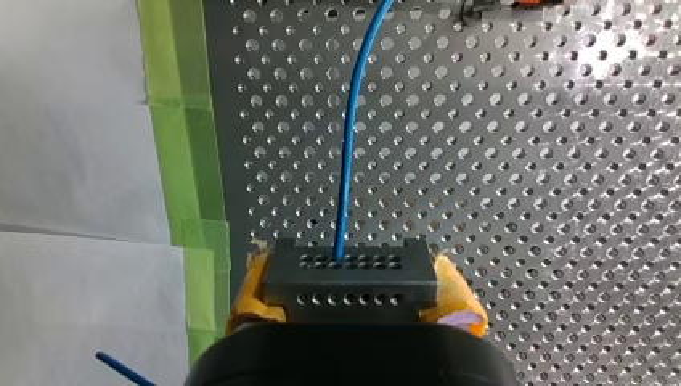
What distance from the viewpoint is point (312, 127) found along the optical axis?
37.5 cm

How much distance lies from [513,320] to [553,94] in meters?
0.191

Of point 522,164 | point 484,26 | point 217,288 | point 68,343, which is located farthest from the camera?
point 68,343

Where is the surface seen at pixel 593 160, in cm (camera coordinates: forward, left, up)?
(36.5, -18.9, 3.5)

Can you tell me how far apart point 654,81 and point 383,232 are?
0.737 feet

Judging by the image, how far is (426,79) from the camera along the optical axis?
356 mm

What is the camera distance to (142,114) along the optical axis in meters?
0.384

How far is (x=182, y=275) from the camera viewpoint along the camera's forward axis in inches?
16.92

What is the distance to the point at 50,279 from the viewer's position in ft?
1.474

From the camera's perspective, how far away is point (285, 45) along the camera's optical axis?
1.172 feet

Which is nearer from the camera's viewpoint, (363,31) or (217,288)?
(363,31)

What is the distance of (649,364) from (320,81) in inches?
14.51

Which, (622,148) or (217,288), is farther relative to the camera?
(217,288)

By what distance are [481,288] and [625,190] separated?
0.439 ft

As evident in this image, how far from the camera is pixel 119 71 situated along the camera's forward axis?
0.374m

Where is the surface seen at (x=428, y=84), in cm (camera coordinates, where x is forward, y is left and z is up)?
(35.7, -6.3, 9.0)

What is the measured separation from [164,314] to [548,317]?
341 mm

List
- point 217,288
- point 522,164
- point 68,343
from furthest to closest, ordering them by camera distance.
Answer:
point 68,343 > point 217,288 > point 522,164

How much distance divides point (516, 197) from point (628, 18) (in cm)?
14.3

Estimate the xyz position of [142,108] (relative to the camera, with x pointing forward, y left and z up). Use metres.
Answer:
(0.382, 0.158, 0.077)

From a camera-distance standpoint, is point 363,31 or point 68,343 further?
point 68,343

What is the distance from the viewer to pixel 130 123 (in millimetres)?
387

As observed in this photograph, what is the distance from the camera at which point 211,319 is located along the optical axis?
441 mm
